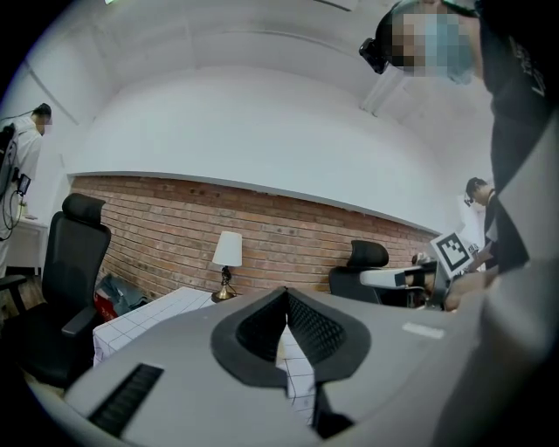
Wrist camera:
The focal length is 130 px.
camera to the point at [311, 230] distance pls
around 36 in
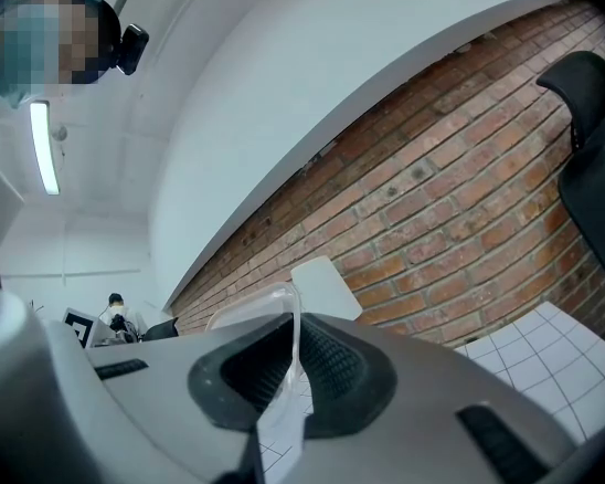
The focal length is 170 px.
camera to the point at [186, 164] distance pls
around 39 in
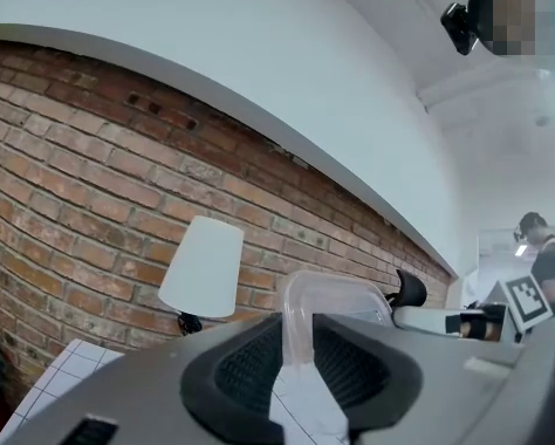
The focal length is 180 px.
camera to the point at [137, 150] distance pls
around 15 in
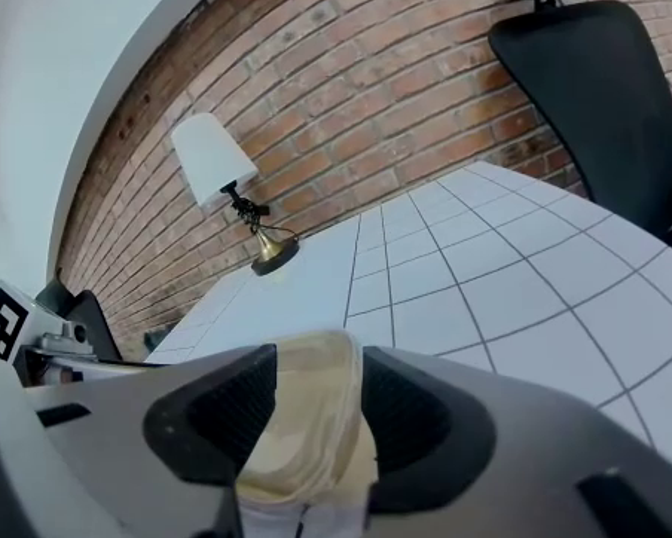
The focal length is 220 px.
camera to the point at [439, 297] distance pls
around 8 in
